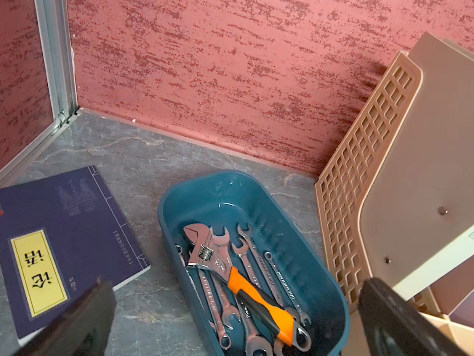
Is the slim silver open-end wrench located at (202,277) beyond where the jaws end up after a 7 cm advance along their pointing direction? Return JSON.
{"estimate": true}

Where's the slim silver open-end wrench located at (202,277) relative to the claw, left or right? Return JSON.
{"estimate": "left"}

